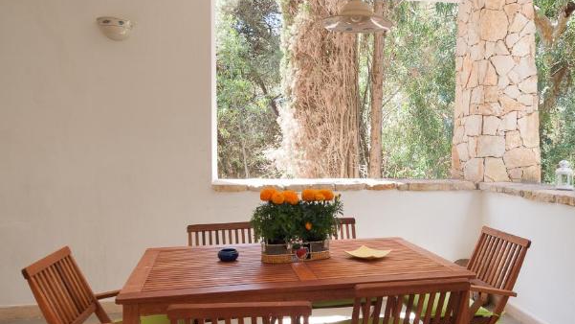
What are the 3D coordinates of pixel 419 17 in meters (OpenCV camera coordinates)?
(2.04, -2.21, 7.91)

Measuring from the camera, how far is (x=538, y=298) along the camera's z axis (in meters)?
3.34

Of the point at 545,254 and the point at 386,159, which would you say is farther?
the point at 386,159

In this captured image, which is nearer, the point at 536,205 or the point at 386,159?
the point at 536,205

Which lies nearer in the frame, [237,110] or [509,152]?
[509,152]

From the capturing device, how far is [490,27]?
419 centimetres

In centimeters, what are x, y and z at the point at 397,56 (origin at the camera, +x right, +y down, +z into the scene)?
(176, -167, 816)

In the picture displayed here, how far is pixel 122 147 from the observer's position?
401 centimetres

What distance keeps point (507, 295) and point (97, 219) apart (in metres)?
3.01

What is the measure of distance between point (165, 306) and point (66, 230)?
240 centimetres

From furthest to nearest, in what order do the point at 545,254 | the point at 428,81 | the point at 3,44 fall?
the point at 428,81 → the point at 3,44 → the point at 545,254

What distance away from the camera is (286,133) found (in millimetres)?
6544

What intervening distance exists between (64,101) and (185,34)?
1019mm

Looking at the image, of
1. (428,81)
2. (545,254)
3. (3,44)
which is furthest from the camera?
(428,81)

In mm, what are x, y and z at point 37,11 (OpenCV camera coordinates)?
(-1812, -1085, 3952)

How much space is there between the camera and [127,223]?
4.00 meters

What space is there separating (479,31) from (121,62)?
2863 millimetres

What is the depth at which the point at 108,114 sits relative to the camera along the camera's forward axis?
4.00 m

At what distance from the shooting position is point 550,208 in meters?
3.22

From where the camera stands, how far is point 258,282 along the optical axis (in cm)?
205

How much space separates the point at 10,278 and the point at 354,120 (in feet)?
14.0

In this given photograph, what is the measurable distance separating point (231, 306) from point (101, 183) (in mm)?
2820

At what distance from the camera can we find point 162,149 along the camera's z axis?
4.04 m
